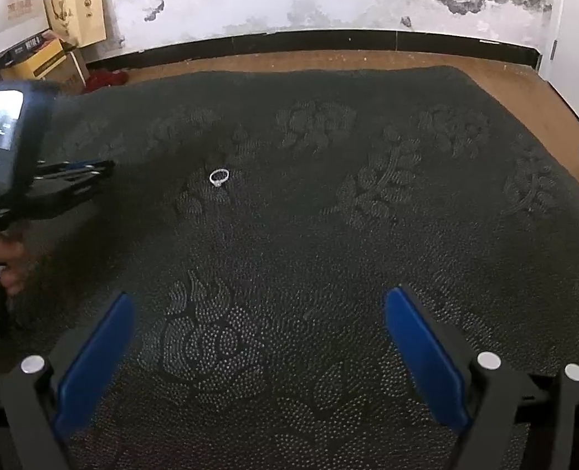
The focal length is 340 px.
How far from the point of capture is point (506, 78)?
48.61 inches

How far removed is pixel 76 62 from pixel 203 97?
142.4cm

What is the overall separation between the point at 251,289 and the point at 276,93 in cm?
27.2

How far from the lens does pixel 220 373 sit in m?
0.21

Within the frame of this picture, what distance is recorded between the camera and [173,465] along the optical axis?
168 millimetres

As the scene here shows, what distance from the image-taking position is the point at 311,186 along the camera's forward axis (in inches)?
11.84

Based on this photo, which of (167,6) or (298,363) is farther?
(167,6)

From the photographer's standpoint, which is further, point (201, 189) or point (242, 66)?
point (242, 66)

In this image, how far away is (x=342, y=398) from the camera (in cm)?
19.2

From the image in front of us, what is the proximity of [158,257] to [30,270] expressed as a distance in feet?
0.49

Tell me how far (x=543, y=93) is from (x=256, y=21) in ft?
4.68

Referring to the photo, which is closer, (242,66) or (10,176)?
(10,176)

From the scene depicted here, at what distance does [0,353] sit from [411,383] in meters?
0.34

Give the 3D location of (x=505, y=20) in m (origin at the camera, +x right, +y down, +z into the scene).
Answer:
(1.098, -1.000, 1.160)

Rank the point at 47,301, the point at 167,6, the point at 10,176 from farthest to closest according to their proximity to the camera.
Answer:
1. the point at 167,6
2. the point at 47,301
3. the point at 10,176

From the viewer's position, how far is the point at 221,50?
1.49 metres

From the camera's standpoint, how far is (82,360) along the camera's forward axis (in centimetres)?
7.2

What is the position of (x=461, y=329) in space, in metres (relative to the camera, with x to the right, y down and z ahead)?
(0.120, 0.068, 0.208)

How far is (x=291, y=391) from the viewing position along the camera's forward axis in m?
0.20

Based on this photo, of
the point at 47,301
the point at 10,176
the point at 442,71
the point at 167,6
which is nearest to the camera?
the point at 10,176

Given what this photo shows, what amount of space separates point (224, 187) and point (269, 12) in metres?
1.41

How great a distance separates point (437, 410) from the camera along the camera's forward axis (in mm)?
77

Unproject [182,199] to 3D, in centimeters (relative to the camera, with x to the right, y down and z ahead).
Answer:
(-10.0, -3.3, 30.5)
